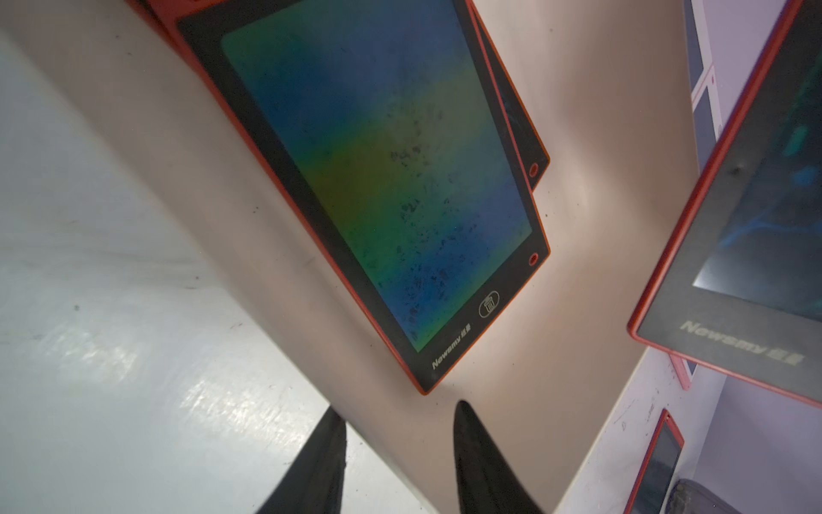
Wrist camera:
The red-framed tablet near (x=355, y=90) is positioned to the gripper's left.
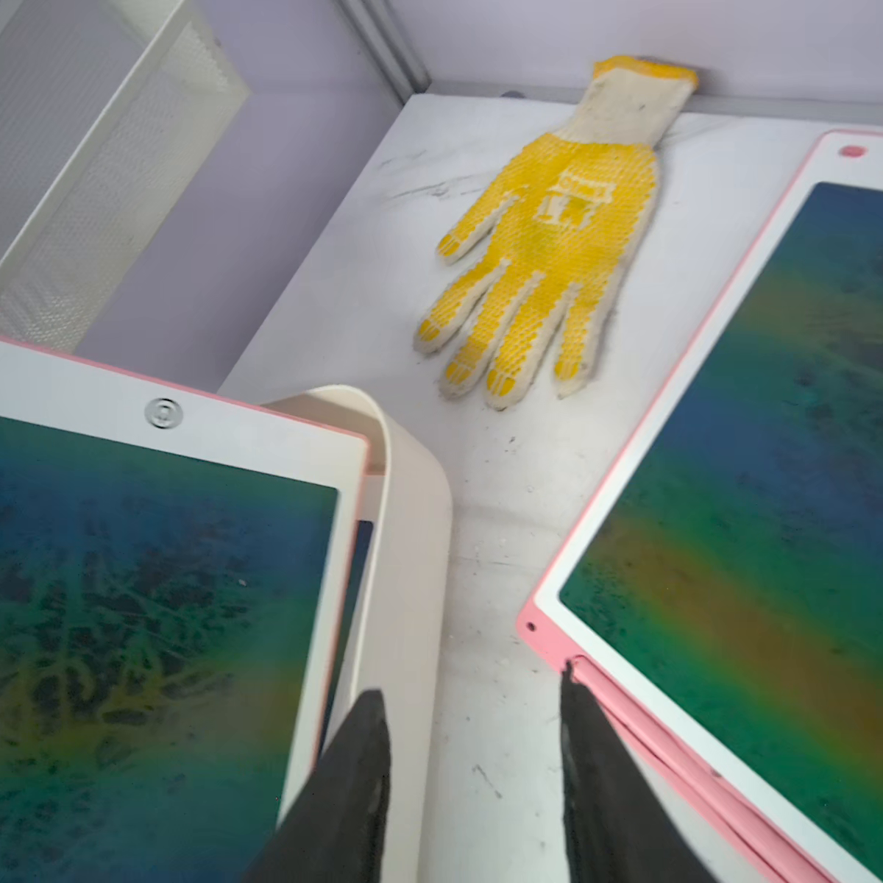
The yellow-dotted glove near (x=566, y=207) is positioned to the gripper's right.
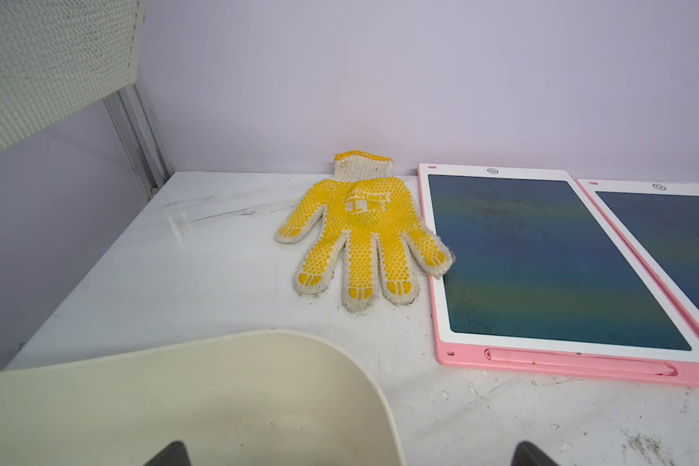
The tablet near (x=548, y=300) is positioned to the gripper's right.
